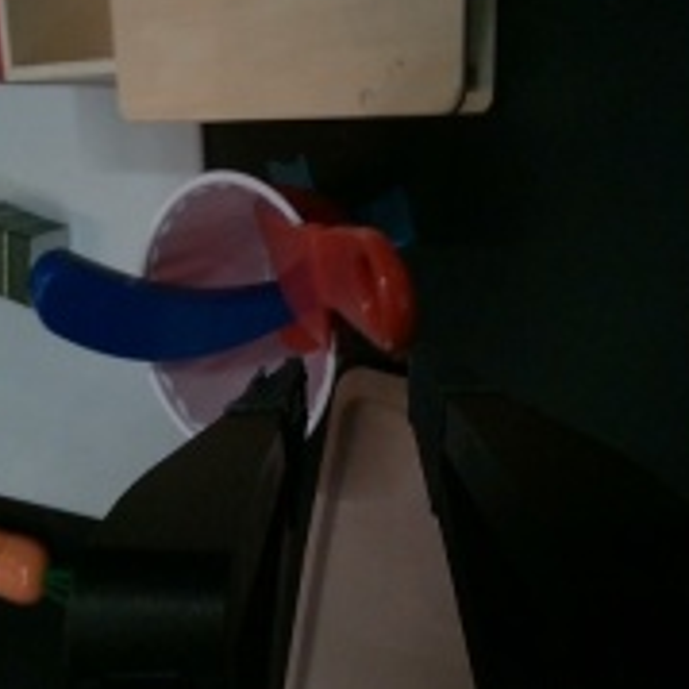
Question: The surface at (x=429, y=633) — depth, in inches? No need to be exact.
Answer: I'd estimate 16 inches.

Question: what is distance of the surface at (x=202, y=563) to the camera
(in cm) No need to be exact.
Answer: 7 centimetres.

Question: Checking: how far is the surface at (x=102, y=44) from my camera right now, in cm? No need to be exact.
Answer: Roughly 34 centimetres from the viewpoint.

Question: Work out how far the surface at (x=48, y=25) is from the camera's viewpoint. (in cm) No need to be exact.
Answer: The surface at (x=48, y=25) sits about 31 centimetres away.

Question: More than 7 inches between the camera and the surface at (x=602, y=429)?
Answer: yes

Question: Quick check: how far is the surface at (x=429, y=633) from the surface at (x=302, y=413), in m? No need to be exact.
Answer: It's about 0.29 metres.

